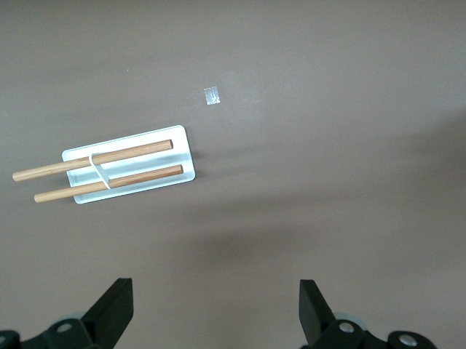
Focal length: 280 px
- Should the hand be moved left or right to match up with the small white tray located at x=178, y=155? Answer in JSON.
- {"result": "left"}
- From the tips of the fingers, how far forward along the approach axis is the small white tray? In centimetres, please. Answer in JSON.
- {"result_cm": 37.7}
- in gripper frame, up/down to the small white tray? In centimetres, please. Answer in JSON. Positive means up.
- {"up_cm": 7.1}
